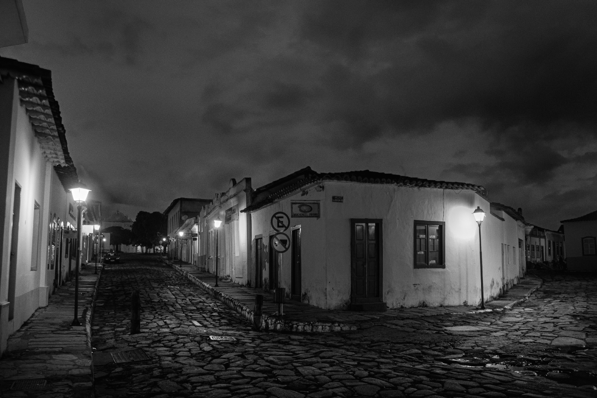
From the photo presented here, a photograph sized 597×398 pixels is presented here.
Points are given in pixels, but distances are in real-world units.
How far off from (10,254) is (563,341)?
10.1 meters

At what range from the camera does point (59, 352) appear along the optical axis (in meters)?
7.16

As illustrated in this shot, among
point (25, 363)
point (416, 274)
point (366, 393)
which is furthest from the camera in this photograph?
point (416, 274)

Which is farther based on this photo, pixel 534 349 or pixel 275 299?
pixel 275 299

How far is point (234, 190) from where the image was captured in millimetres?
23859

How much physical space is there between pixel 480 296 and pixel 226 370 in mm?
10509

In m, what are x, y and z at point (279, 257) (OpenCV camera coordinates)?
(-0.50, 1.58, 12.61)

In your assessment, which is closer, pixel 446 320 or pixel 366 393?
pixel 366 393

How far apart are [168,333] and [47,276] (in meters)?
6.07

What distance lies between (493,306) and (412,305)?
2833mm

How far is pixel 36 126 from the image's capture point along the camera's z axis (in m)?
9.16

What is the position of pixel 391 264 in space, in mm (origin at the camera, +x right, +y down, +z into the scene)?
(2596, 1820, 13070)

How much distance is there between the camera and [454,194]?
14.2 m

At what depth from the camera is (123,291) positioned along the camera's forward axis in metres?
18.7

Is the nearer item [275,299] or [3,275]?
[3,275]

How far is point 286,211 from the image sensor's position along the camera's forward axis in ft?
51.1

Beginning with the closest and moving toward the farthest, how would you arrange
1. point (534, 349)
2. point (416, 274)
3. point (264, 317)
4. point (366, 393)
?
point (366, 393), point (534, 349), point (264, 317), point (416, 274)

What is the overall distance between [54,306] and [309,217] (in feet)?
23.3

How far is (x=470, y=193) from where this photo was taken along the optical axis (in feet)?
47.4

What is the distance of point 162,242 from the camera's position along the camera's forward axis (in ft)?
256

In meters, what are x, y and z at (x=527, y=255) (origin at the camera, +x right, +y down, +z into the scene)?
(21.05, 5.25, 43.25)

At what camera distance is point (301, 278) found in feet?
44.4

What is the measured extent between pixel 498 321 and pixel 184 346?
758cm
